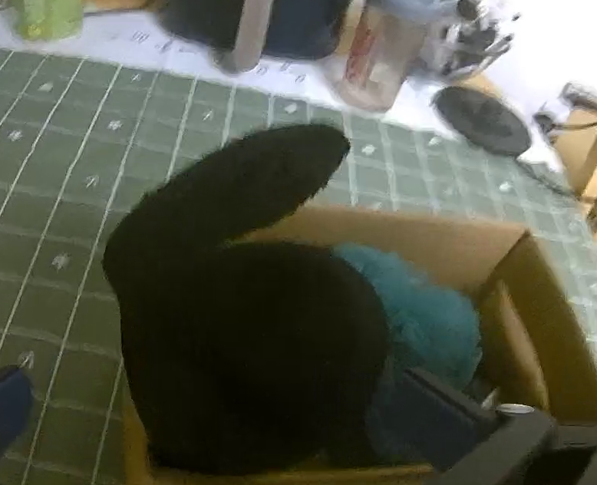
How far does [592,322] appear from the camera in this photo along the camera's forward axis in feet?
1.898

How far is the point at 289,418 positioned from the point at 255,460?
0.090 feet

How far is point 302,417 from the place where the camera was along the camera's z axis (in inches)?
9.38

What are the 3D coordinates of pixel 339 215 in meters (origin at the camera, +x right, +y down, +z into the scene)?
(0.024, -0.016, 0.333)

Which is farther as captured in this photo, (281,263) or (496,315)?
(496,315)

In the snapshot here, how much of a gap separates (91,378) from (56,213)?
168 millimetres

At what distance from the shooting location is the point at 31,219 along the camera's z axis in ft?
1.528

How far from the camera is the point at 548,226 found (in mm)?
668

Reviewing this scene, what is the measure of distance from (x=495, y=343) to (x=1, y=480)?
34.0 centimetres

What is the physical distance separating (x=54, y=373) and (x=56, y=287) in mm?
78

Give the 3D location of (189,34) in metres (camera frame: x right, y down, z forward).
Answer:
(-0.138, -0.277, 0.713)

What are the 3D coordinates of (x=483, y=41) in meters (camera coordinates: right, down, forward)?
(0.271, -0.281, 0.749)

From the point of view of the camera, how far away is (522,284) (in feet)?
1.212

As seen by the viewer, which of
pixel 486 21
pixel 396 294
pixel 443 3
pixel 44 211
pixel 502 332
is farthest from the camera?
pixel 486 21

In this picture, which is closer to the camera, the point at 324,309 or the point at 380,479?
the point at 380,479

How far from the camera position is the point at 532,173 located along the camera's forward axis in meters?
0.734

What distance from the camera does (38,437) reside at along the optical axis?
13.70 inches

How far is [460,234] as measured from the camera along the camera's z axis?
0.365m

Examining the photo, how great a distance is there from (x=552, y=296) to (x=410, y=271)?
108mm

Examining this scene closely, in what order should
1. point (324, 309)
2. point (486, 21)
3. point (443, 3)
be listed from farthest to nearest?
point (486, 21), point (443, 3), point (324, 309)

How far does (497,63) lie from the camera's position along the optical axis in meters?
1.091

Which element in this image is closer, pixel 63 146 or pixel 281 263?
pixel 281 263

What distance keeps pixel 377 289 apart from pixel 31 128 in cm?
42.5
